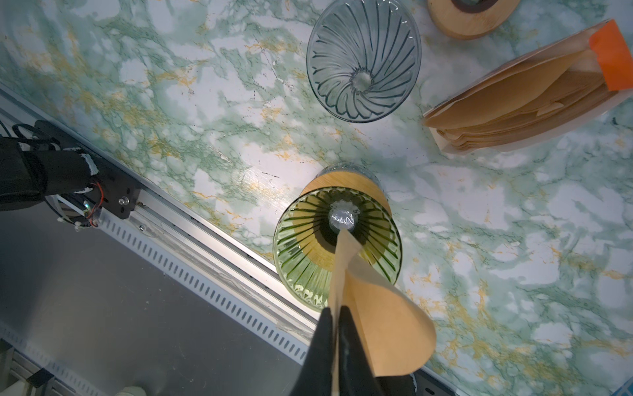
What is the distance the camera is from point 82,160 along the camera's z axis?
34.8cm

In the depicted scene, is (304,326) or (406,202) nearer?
(304,326)

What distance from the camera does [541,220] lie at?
0.957ft

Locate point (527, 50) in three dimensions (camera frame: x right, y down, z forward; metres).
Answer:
(0.228, -0.159, 0.261)

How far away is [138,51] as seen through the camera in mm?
330

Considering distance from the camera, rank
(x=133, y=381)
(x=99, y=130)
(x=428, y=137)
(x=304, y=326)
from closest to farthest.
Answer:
(x=304, y=326) → (x=428, y=137) → (x=99, y=130) → (x=133, y=381)

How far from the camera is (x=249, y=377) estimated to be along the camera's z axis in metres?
0.404

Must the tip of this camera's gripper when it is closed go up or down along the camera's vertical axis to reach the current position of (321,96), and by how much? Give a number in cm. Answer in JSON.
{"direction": "up", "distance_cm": 14.3}

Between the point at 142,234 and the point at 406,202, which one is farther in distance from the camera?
the point at 142,234

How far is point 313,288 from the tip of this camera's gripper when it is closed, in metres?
0.094

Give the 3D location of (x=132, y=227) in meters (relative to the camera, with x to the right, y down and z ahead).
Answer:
(-0.356, 0.058, 0.384)

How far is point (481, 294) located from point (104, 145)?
63.3cm

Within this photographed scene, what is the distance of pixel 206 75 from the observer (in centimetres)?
32.2

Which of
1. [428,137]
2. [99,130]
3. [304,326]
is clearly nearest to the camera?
[304,326]

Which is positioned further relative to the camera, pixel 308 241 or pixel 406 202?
pixel 406 202

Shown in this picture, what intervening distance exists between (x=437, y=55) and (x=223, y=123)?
30.7cm

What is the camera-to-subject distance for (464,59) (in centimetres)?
27.2

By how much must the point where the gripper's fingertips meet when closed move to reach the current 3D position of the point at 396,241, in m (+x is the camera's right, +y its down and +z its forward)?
(0.045, -0.017, 0.066)

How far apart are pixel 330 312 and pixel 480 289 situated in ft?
1.077

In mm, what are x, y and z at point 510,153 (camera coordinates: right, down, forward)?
(224, -47, 283)

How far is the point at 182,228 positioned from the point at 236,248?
10.1 centimetres

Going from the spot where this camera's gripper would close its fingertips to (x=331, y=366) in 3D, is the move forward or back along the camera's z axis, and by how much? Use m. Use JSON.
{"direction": "back", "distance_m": 0.032}

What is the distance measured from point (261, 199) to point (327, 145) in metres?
0.130

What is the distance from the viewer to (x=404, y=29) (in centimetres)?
21.1

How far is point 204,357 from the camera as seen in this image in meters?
0.411

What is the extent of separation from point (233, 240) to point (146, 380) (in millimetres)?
355

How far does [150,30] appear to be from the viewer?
32.2 centimetres
